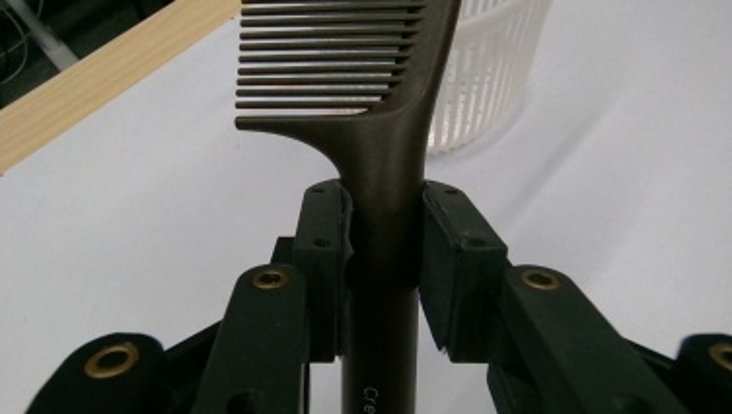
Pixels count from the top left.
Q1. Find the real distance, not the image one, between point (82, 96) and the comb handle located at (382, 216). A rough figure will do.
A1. 350 millimeters

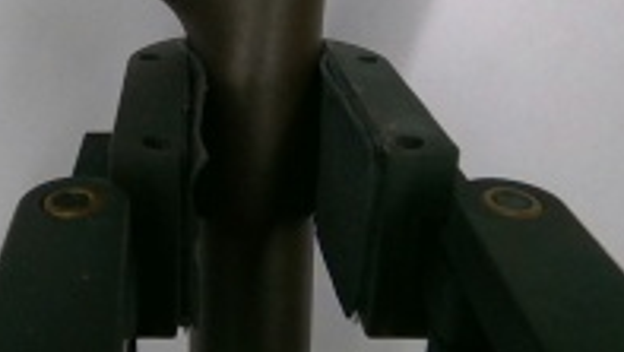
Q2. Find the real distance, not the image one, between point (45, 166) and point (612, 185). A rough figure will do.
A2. 120 millimeters

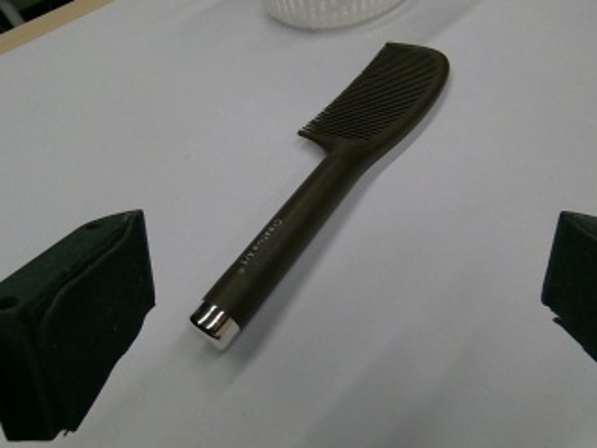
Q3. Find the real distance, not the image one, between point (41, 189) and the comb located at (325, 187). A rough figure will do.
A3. 161 millimeters

